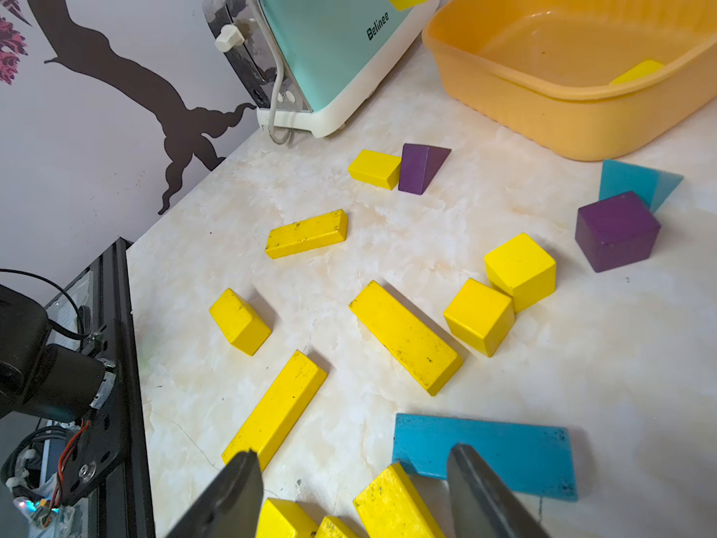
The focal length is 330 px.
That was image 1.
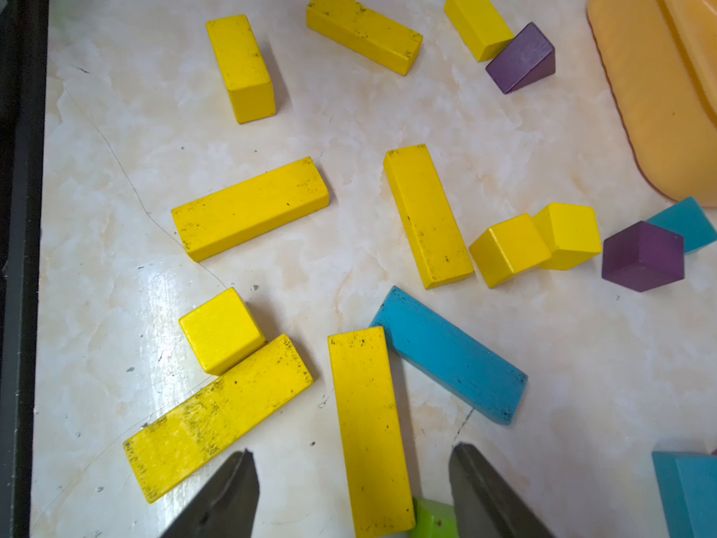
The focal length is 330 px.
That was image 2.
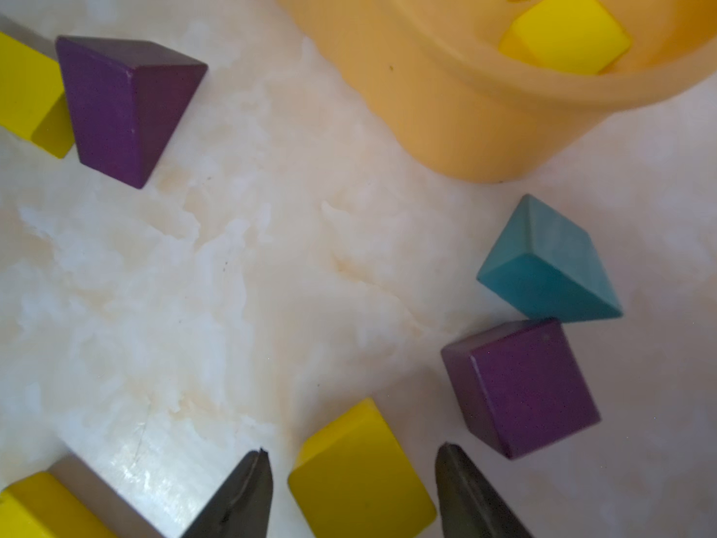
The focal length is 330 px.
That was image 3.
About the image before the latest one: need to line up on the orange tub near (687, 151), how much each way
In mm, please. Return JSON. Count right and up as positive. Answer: {"right_mm": 221, "up_mm": 62}
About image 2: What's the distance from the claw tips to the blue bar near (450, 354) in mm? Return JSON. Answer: {"value_mm": 105}
